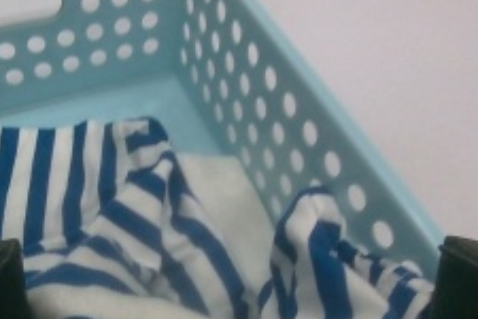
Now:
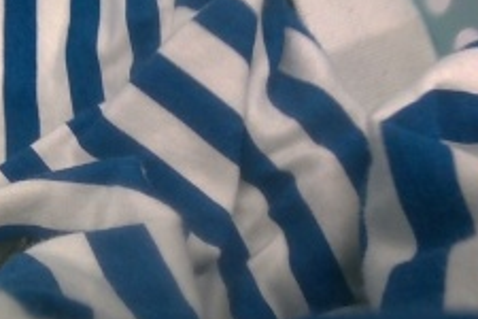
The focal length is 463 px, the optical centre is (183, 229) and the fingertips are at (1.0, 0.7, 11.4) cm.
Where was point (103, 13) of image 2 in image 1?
[85, 185]
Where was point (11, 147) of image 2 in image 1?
[26, 244]
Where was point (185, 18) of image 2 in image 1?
[128, 187]
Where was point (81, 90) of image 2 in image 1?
[67, 224]
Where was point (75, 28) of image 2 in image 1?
[69, 193]
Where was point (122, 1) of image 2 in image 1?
[96, 179]
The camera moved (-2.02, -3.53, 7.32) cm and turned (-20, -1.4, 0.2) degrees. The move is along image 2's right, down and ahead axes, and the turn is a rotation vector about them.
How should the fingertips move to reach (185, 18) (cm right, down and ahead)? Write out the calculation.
Match in image 1: (128, 187)
Lens distortion: small
Corrected for the turn = (128, 187) rotated by (20, 1.4, -0.2) degrees = (134, 12)
Shift in x = 134 - 185 = -51 px
Pixels from centre = 134 - 183 = -49 px
Depth = (focal length * move right - pixels from centre * move ahead) / shift = (463 * (-2.02) - (-49) * 7.32) / (-51) = (-935.26 - (-358.68)) / (-51) = -576.58 / (-51) = 11.3 cm
Right of the camera = (x - centre x) * depth / focal length = (185 - 183) * 11.3 / 463 = 0.0 cm
Down from the camera = (y - centre y) * depth / focal length = (18 - 229) * 11.3 / 463 = -5.1 cm
From the fingertips = (right, down, depth) - fingertips = (0.0, -5.1, 11.3) - (1.0, 0.7, 11.4) = (-1.0, -5.8, -0.1) cm
Between the fingers? no
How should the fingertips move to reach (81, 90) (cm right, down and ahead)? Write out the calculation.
Match in image 1: (67, 224)
Lens distortion: small
Corrected for the turn = (67, 224) rotated by (20, 1.4, -0.2) degrees = (71, 56)
Shift in y = 56 - 90 = -34 px
Pixels from centre = 56 - 229 = -173 px
Depth = (focal length * move down - pixels from centre * move ahead) / shift = (463 * (-3.53) - (-173) * 7.32) / (-34) = (-1634.39 - (-1266.36)) / (-34) = -368.03 / (-34) = 10.8 cm
Right of the camera = (x - centre x) * depth / focal length = (81 - 183) * 10.8 / 463 = -2.4 cm
Down from the camera = (y - centre y) * depth / focal length = (90 - 229) * 10.8 / 463 = -3.2 cm
From the fingertips = (right, down, depth) - fingertips = (-2.4, -3.2, 10.8) - (1.0, 0.7, 11.4) = (-3.4, -3.9, -0.6) cm
Between the fingers? no
